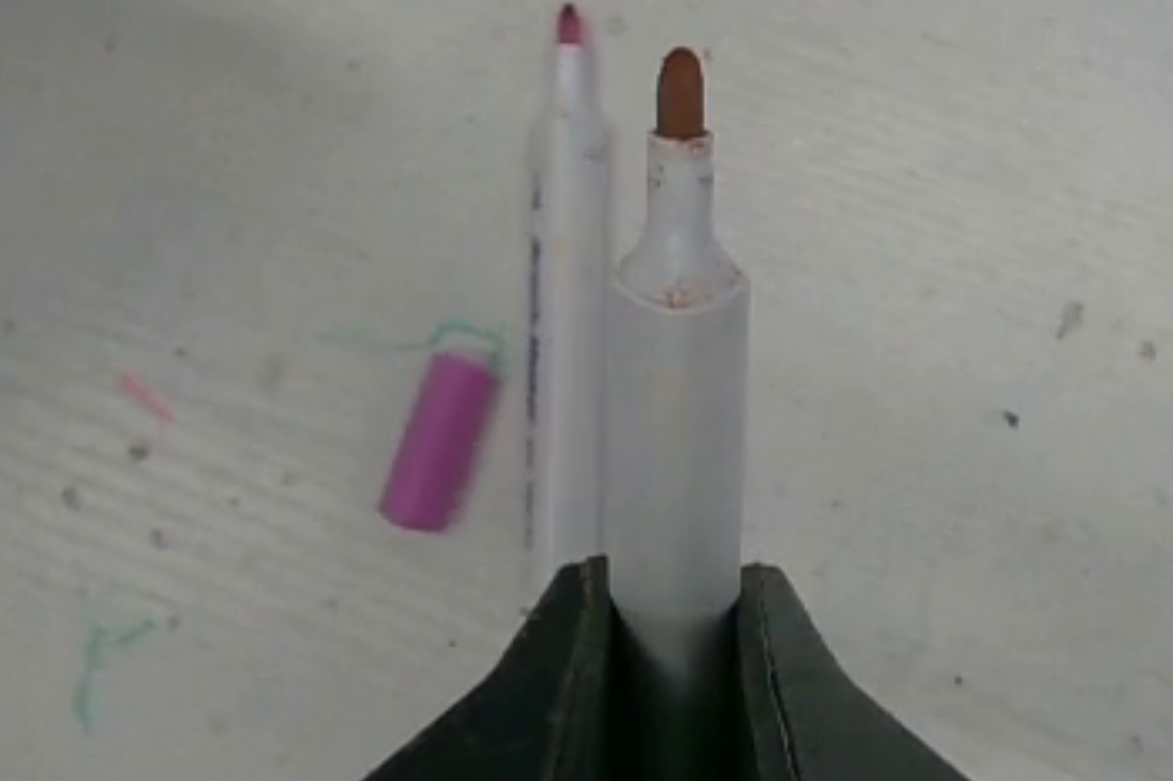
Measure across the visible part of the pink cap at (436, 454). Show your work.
Real span ≈ 3.2 cm
Edge pixels: (410, 529), (472, 355)
Span in the image = √((472 - 410)² + (529 - 355)²) = 185 px
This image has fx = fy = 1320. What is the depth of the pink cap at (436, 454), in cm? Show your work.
Depth = focal length × real span / span in the image = 1320 × 3.2 / 185 = 22.8 cm
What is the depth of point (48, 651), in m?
0.242
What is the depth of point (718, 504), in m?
0.119
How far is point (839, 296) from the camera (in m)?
0.236
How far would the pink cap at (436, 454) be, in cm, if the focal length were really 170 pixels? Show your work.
Depth = focal length × real span / span in the image = 170 × 3.2 / 185 = 2.9 cm
